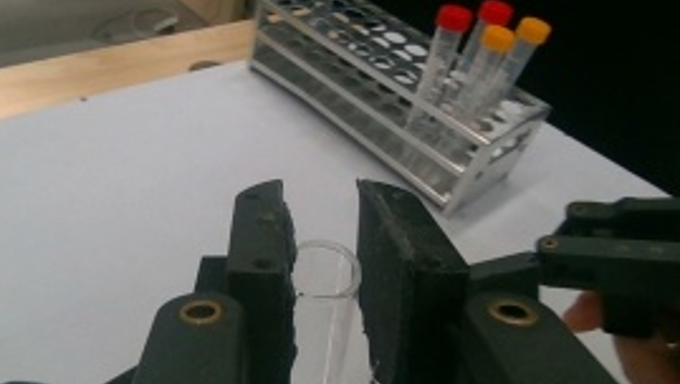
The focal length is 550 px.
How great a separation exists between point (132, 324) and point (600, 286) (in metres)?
0.23

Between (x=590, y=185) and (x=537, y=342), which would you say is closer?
(x=537, y=342)

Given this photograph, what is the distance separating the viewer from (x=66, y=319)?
280 mm

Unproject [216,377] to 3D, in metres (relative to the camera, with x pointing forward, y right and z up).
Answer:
(0.060, -0.014, -0.021)

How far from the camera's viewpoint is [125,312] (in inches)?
11.61

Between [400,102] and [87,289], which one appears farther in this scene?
[400,102]

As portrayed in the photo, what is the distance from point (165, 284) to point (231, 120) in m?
0.18

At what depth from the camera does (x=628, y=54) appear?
995mm

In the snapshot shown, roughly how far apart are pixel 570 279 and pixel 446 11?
0.23 m

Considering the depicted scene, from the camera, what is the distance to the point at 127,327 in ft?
0.94

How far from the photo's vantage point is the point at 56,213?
0.33 meters

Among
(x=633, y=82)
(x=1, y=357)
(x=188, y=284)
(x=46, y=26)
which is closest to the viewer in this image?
(x=1, y=357)

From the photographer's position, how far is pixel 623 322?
0.718ft

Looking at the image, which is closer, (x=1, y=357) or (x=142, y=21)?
(x=1, y=357)

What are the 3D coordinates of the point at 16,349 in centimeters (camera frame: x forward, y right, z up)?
(25.9, -16.7, -8.1)

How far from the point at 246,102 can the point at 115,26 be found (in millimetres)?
1666

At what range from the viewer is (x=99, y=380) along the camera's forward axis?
26.1 cm

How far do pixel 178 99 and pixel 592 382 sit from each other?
1.459 ft

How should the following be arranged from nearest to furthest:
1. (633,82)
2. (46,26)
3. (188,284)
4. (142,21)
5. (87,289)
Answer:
(87,289) → (188,284) → (633,82) → (46,26) → (142,21)

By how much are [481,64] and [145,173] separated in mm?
255

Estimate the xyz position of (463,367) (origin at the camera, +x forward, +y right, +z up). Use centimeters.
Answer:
(8.0, 1.7, -2.5)

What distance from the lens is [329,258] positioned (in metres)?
0.12

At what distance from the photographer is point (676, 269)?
20.0 centimetres
